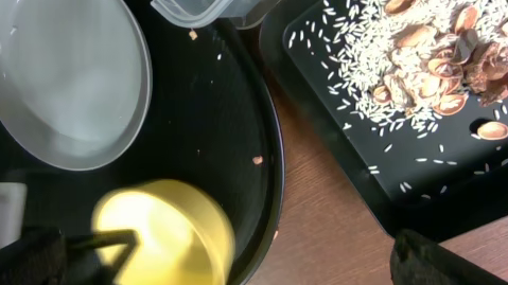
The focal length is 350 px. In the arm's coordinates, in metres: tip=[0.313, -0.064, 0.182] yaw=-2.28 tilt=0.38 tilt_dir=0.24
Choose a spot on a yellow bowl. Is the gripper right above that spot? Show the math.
Yellow bowl: pixel (171, 279)
Going straight down, the gripper lands at: (301, 116)
Offset right in the image ≈ -0.109 m
Offset up in the image ≈ -0.158 m
Image right, in the arm's axes = (cos(yaw), sin(yaw)) = (cos(-2.28), sin(-2.28)) = (-0.651, -0.759)
Image up, in the arm's axes = (-sin(yaw), cos(yaw)) = (0.759, -0.651)
Move = offset right × image right + offset up × image up = -0.109 × (-0.651, -0.759) + (-0.158) × (0.759, -0.651) = (-0.049, 0.186) m
Goal = tip + move = (0.313, -0.064) + (-0.049, 0.186) = (0.264, 0.122) m
Length of the move = √((-0.049)² + 0.186²) = 0.192 m
Lined up (within 0.02 m)? 0.192 ≥ 0.02, so no
